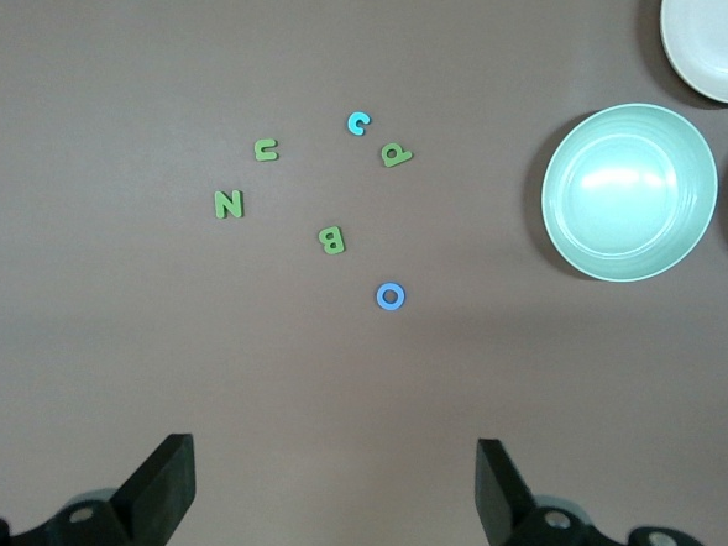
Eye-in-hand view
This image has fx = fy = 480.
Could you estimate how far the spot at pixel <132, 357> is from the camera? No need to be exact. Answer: 0.59 m.
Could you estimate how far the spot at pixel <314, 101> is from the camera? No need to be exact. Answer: 0.54 m.
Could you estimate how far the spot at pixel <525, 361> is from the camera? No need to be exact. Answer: 0.59 m.
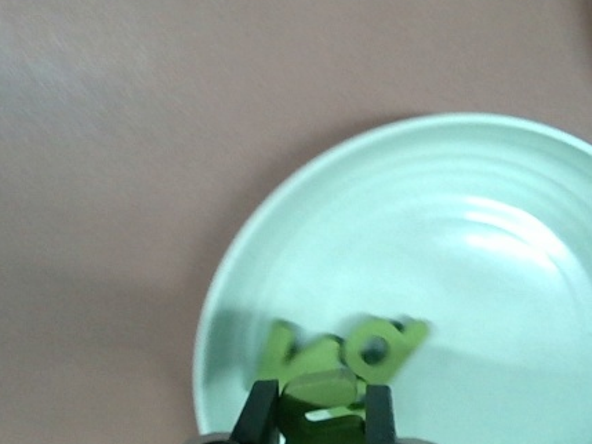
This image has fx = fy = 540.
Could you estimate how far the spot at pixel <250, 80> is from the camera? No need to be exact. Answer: 0.21 m.
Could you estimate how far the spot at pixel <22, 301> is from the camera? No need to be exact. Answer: 0.22 m.
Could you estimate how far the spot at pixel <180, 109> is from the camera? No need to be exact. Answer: 0.21 m.
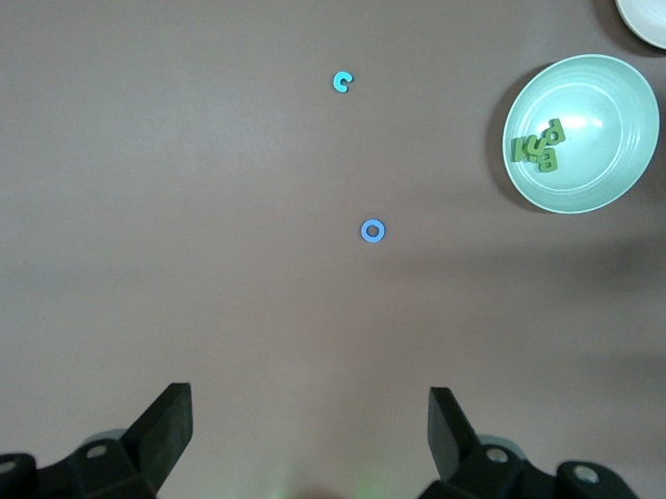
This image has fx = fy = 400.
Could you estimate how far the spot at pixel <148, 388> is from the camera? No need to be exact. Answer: 0.64 m.
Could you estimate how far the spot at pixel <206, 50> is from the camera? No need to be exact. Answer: 0.52 m.
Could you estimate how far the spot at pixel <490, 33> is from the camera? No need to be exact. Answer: 0.51 m.
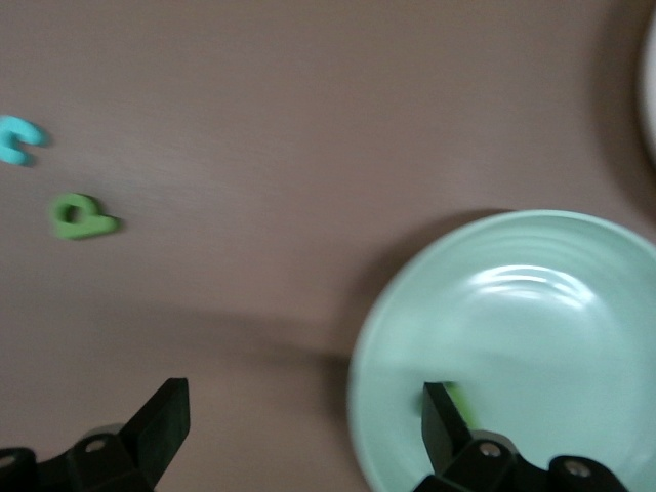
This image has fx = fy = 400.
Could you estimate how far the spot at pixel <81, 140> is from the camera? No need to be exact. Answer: 0.22 m.
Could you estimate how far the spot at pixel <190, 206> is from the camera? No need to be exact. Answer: 0.22 m.
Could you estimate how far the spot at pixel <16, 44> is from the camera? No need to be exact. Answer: 0.22 m.
